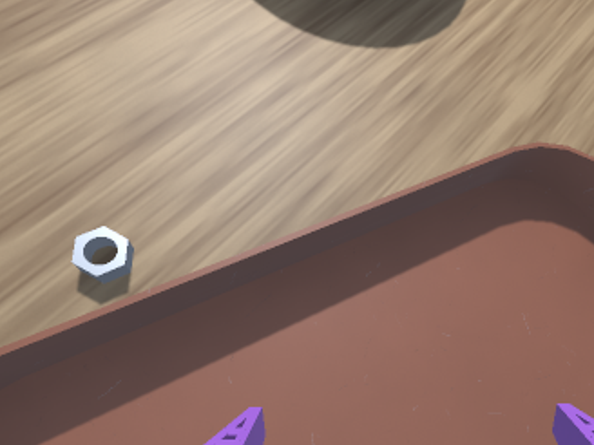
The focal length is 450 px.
- depth from camera for the surface at (x=35, y=113)
Tell me briefly.
- Around 19.8 cm.
- depth from camera for the nut at pixel (x=96, y=243)
Tell me briefly.
- Around 17.2 cm.
- depth from camera for the surface at (x=232, y=248)
Tell me briefly.
- Around 18.0 cm.
- depth from camera for the surface at (x=127, y=216)
Tell me briefly.
- Around 18.2 cm.
